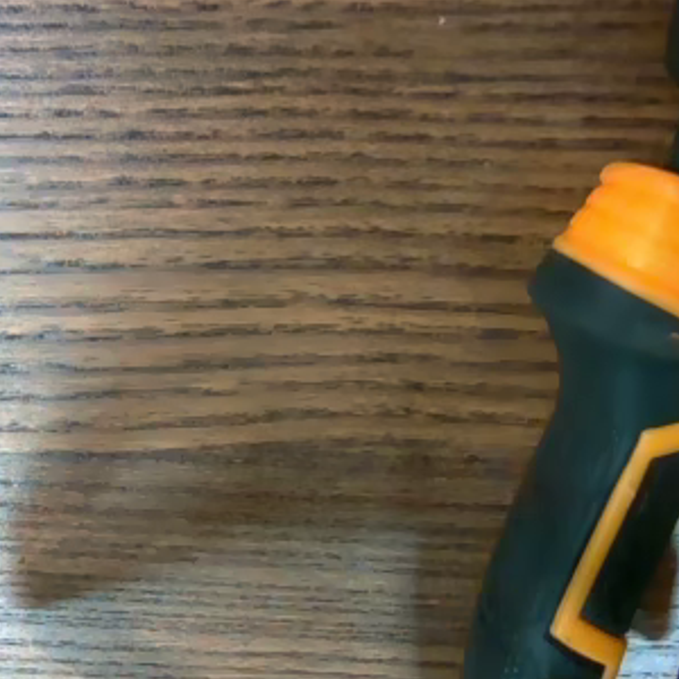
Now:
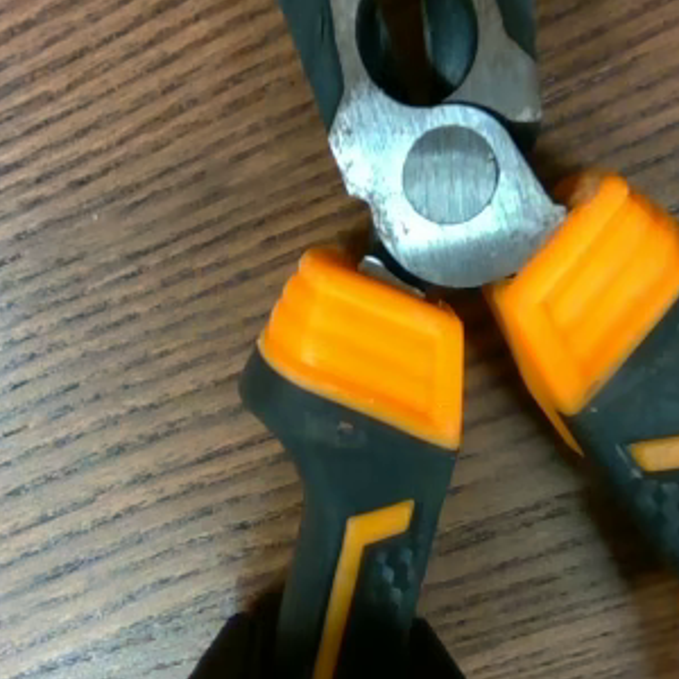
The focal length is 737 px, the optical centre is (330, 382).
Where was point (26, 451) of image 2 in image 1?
[244, 229]
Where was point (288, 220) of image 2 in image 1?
[616, 108]
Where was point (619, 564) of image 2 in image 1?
out of view
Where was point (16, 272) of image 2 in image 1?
[331, 42]
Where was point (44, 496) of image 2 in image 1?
[239, 282]
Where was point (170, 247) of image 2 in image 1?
[494, 85]
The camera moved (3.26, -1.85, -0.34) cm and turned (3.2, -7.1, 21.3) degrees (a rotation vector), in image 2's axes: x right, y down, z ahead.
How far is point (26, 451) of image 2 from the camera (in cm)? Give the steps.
Same point in image 1: (244, 229)
Lens distortion: small
Without the rotation = (244, 229) rotated by (-3.2, 7.1, -21.3) degrees = (293, 296)
Shift in x = 293 - 26 = 267 px
Pixels from centre = 293 - 330 = -37 px
Depth = (focal length * move right - pixels from centre * move ahead) / shift = (737 * 3.26 - (-37) * (-0.34)) / 267 = (2402.62 - 12.58) / 267 = 2390.04 / 267 = 9.0 cm
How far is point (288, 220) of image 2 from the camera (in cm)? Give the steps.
Same point in image 1: (616, 108)
Lens distortion: small
Without the rotation = (616, 108) rotated by (-3.2, 7.1, -21.3) degrees = (599, 38)
Shift in x = 599 - 288 = 311 px
Pixels from centre = 599 - 330 = 269 px
Depth = (focal length * move right - pixels from centre * move ahead) / shift = (737 * 3.26 - 269 * (-0.34)) / 311 = (2402.62 - (-91.46)) / 311 = 2494.08 / 311 = 8.0 cm
